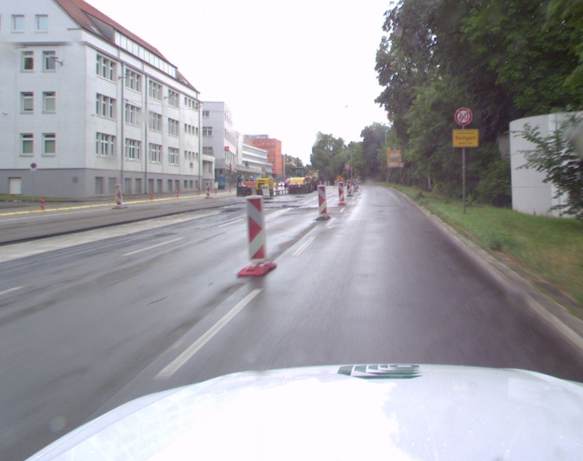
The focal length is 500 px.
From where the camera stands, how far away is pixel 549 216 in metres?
16.1

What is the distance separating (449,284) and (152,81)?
60.8 meters

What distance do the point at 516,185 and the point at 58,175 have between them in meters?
41.3

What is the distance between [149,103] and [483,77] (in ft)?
147

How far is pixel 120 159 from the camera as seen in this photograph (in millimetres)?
54661

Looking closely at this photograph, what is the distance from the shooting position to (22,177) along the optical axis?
49195mm

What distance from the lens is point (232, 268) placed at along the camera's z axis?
8.78 metres

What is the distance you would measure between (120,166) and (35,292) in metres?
49.3

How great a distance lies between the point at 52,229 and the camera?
1636 centimetres

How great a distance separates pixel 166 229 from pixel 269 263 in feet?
28.3

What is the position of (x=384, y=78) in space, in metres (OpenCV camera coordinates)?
(12.92, -20.39, 64.69)

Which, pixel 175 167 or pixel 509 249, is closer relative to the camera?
pixel 509 249

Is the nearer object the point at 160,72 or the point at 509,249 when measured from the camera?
the point at 509,249

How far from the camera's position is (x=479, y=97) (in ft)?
77.6

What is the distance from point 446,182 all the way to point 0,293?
26304mm

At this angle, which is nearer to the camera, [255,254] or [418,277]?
[418,277]

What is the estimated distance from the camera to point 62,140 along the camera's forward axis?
48.3 m

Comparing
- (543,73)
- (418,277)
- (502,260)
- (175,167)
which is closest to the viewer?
(418,277)

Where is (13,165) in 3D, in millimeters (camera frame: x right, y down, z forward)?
(-24317, -6058, 49255)

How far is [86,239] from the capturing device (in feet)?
48.2

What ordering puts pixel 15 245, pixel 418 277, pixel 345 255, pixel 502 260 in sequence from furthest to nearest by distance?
pixel 15 245 → pixel 345 255 → pixel 502 260 → pixel 418 277

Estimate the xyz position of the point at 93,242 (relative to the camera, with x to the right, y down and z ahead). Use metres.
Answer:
(-4.83, 0.22, 13.75)

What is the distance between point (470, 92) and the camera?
1048 inches
